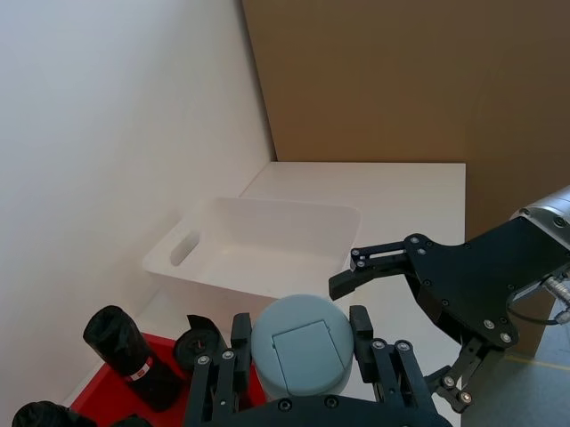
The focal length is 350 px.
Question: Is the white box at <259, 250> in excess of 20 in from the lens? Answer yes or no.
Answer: Yes.

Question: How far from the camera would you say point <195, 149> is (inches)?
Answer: 28.2 in.

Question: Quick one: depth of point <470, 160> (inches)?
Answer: 30.7 in.

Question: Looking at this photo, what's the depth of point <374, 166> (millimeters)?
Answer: 859 mm.

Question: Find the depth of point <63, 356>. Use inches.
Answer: 18.8 in.

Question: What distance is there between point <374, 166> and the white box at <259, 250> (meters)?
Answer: 0.379 m.

